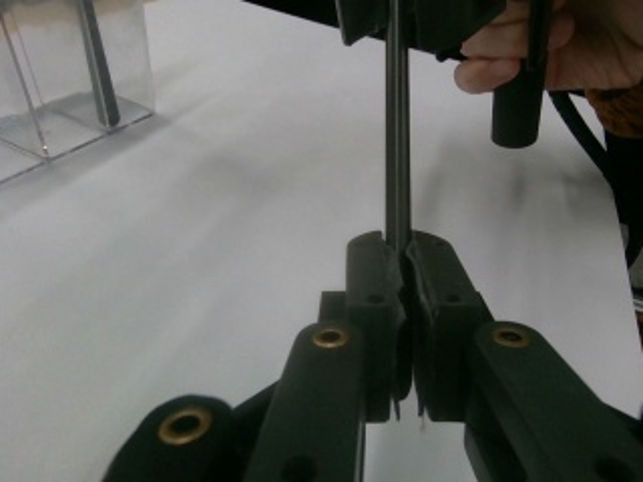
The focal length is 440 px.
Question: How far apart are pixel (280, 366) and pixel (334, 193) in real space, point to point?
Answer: ~124 millimetres.

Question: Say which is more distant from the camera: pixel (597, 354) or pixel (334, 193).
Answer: Pixel (334, 193).

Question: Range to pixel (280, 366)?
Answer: ~173 millimetres.

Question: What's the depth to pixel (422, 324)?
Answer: ~81 millimetres.

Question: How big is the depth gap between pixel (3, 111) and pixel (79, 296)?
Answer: ~32 millimetres.

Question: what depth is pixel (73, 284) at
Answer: ~191 millimetres.

